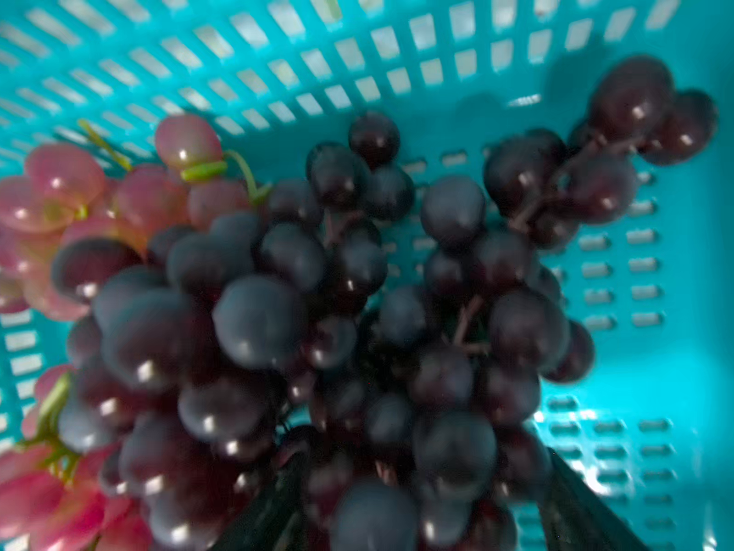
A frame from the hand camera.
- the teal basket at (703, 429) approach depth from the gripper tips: 15 millimetres.
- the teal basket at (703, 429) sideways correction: 103 millimetres right.
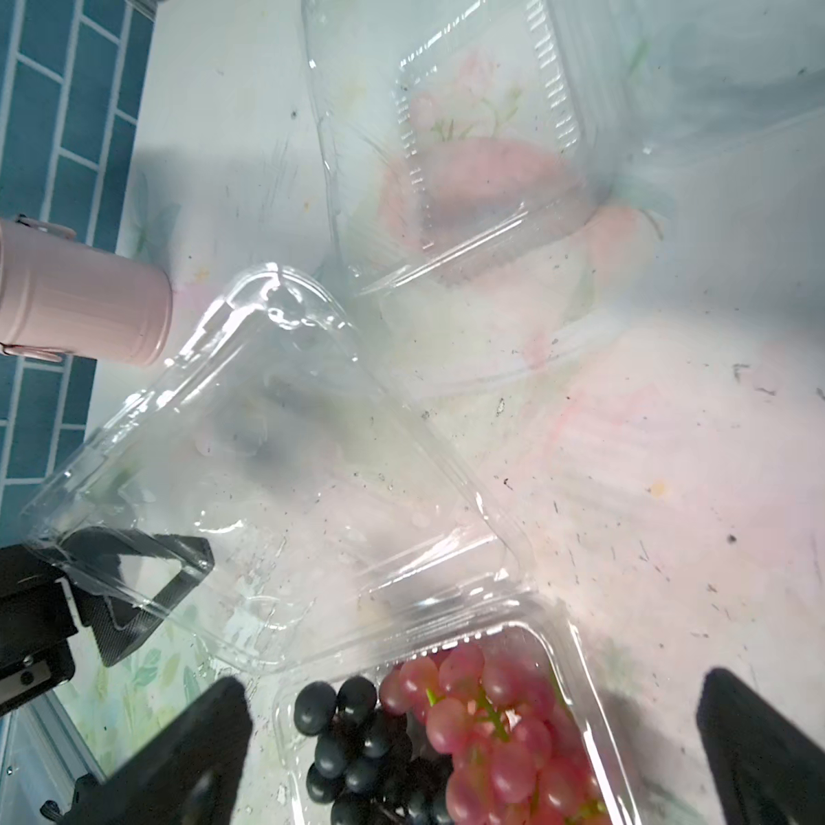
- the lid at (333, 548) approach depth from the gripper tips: 169 millimetres.
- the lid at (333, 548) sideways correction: 81 millimetres left.
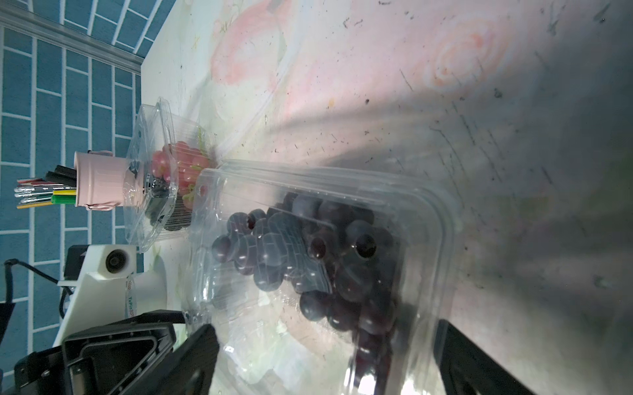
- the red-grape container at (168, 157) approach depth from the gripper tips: 188 millimetres.
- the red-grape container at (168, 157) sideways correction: 176 millimetres left.
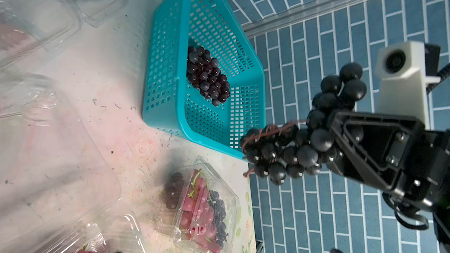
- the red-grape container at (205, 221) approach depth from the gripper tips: 174 millimetres.
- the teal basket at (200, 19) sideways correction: 49 millimetres left.
